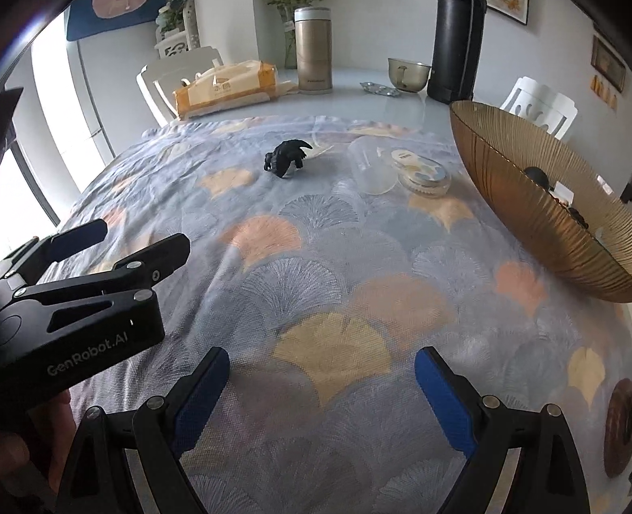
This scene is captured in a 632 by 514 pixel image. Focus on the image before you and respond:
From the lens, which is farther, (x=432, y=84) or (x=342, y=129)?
(x=432, y=84)

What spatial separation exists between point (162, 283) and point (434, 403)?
6.71 inches

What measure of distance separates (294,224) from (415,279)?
8.8 centimetres

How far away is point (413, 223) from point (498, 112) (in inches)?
8.64

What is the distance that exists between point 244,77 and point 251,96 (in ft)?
0.133

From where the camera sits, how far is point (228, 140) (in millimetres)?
275

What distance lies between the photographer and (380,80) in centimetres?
55.5

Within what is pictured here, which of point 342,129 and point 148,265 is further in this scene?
point 342,129

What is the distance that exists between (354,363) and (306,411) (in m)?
0.033

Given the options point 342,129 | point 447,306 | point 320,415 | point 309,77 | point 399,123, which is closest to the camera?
point 320,415

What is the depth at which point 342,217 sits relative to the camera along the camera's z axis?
17.5cm

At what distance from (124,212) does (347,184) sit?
22.4cm

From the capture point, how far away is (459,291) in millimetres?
133

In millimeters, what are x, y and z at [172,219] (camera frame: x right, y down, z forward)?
(-121, -35, 186)

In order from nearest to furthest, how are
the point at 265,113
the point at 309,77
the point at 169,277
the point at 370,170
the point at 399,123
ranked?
the point at 169,277, the point at 370,170, the point at 399,123, the point at 265,113, the point at 309,77

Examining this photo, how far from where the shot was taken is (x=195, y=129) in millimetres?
328

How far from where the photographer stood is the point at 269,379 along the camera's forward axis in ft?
0.350

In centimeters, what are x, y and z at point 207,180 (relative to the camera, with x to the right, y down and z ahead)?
(-10.4, -7.5, 21.8)

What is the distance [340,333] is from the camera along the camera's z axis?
12.1 cm

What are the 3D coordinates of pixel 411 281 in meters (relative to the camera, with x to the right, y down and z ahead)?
(0.056, 0.013, 0.139)

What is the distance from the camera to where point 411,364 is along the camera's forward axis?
0.108 metres

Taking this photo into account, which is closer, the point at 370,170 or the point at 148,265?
the point at 148,265

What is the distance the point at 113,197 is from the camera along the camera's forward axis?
0.229 m
